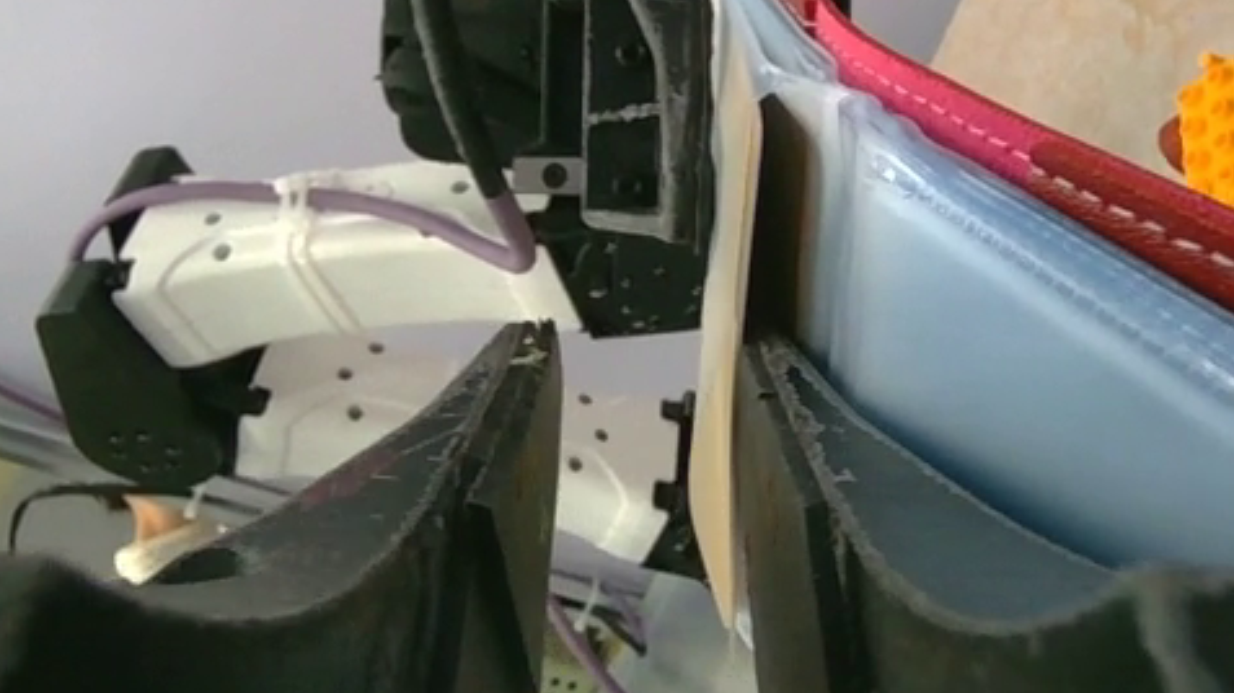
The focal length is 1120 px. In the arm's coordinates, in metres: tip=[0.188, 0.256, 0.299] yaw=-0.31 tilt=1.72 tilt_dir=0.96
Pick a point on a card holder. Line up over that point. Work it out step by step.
Card holder: pixel (1160, 438)
Spot straight below the gripper: right of the picture
Gap right in the picture ≈ 0.048 m (measured in the arm's xy plane; from this camera angle, the point appears left of the landing spot)
Gap up in the picture ≈ -0.056 m
Picture right, in the arm's axes = (cos(yaw), sin(yaw)) = (cos(-0.31), sin(-0.31)) = (0.952, -0.305)
Picture up, in the arm's axes = (-sin(yaw), cos(yaw)) = (0.305, 0.952)
Move = gap right · picture right + gap up · picture up = 0.048 · (0.952, -0.305) + (-0.056) · (0.305, 0.952) = (0.029, -0.068) m
Target = tip + move = (0.188, 0.256) + (0.029, -0.068) = (0.217, 0.188) m
Distance to move = √(0.029² + (-0.068)²) = 0.074 m
Lined up to begin with (within 0.02 m)? 0.074 ≥ 0.02, so no
